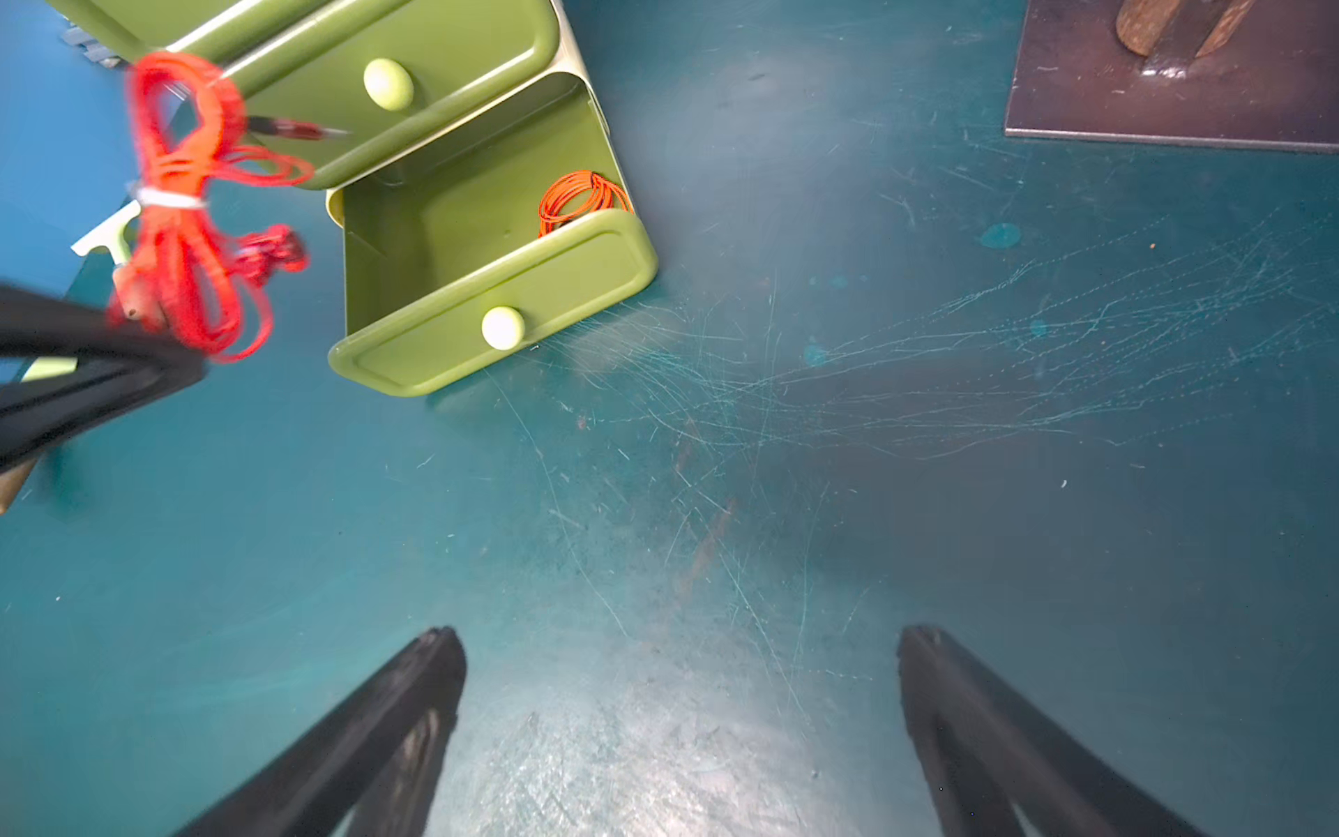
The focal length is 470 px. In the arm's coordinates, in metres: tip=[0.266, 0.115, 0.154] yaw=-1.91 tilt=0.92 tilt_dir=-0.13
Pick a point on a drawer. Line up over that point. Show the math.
Drawer: at (471, 47)
Going straight down, the gripper lands at: (750, 645)
Gap right in the picture ~ -0.126 m
Gap up in the picture ~ 0.286 m
Picture right, in the arm's axes = (cos(yaw), sin(yaw)) = (cos(-1.91), sin(-1.91)) = (-0.333, -0.943)
Picture up, in the arm's axes = (-sin(yaw), cos(yaw)) = (0.943, -0.333)
Move = gap right * picture right + gap up * picture up = -0.126 * (-0.333, -0.943) + 0.286 * (0.943, -0.333) = (0.312, 0.024) m
Target = tip + move = (0.266, 0.115) + (0.312, 0.024) = (0.578, 0.139) m
Distance to move = sqrt(0.312**2 + 0.024**2) = 0.313 m
Lined up before the move (within 0.02 m)? 0.313 >= 0.02, so no
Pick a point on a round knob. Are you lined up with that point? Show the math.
Round knob: at (504, 323)
Going straight down, the gripper lands at: (750, 645)
Gap right in the picture ~ -0.129 m
Gap up in the picture ~ 0.158 m
Picture right, in the arm's axes = (cos(yaw), sin(yaw)) = (cos(-1.91), sin(-1.91)) = (-0.333, -0.943)
Picture up, in the arm's axes = (-sin(yaw), cos(yaw)) = (0.943, -0.333)
Move = gap right * picture right + gap up * picture up = -0.129 * (-0.333, -0.943) + 0.158 * (0.943, -0.333) = (0.192, 0.069) m
Target = tip + move = (0.266, 0.115) + (0.192, 0.069) = (0.458, 0.184) m
Distance to move = sqrt(0.192**2 + 0.069**2) = 0.204 m
Lined up (within 0.02 m)? 0.204 >= 0.02, so no
